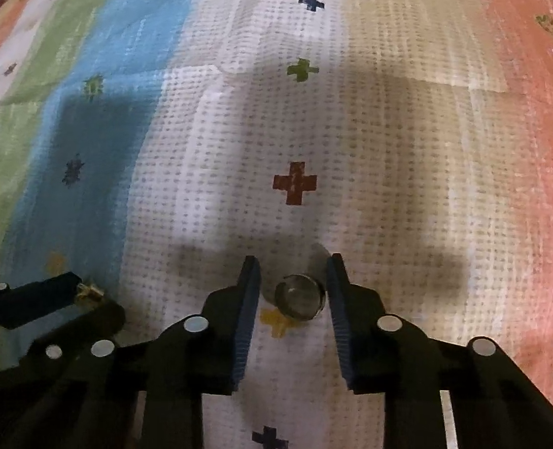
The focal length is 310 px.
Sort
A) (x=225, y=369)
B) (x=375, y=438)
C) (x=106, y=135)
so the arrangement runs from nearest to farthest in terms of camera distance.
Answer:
(x=225, y=369), (x=375, y=438), (x=106, y=135)

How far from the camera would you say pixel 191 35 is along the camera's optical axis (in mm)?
165

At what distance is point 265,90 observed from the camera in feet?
0.481

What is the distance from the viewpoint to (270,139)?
0.463 ft

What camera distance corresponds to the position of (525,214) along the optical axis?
11.5 cm

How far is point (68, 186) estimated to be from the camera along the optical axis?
162 mm

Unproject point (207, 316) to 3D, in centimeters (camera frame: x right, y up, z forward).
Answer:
(-2.0, -2.7, 8.8)

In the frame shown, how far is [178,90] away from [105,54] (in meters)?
0.089

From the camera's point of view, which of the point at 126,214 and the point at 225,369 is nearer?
the point at 225,369

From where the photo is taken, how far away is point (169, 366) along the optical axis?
0.067m

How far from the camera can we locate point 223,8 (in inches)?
6.46

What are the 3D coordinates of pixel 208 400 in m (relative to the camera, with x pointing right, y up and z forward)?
(-0.031, -0.079, 0.122)

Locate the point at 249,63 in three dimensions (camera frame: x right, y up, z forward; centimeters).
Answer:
(-1.5, 8.6, 15.2)

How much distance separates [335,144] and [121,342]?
0.468ft

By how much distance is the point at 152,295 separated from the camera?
0.448ft

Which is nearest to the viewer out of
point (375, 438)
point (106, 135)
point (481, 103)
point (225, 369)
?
point (225, 369)

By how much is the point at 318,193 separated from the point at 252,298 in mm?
53

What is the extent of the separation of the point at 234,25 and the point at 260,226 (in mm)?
124

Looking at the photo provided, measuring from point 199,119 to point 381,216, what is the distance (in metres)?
0.100

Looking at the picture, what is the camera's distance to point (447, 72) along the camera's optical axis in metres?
0.133

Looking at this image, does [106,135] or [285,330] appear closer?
[285,330]

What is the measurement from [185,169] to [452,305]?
0.137 meters

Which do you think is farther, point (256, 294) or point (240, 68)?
point (240, 68)
